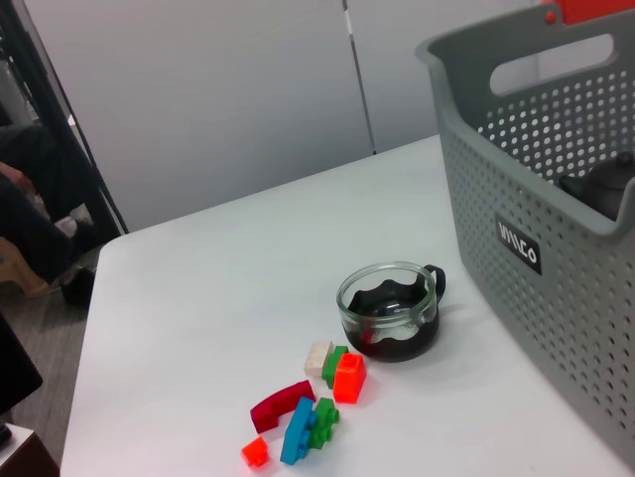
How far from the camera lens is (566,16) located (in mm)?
493

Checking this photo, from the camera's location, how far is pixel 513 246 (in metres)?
0.38

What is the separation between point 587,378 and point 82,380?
0.41 meters

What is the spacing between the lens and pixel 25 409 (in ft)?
5.57

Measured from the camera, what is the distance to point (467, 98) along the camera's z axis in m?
0.50

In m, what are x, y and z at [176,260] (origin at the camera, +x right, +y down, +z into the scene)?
(-0.167, 0.022, 0.681)

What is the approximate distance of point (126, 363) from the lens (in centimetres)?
53.8

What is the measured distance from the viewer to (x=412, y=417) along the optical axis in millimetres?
408

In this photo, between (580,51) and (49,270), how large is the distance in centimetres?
194.3

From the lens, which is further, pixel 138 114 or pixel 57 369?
pixel 57 369

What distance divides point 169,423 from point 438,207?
348 millimetres

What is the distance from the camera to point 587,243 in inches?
11.43

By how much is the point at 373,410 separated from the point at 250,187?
573 millimetres

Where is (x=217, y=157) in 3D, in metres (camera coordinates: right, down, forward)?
(-0.160, -0.127, 0.907)

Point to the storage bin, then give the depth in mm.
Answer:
[541,214], 328 mm

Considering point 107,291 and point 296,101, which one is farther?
point 296,101

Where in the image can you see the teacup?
[388,314]

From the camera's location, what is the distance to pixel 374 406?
425mm

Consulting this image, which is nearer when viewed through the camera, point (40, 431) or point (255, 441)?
point (255, 441)
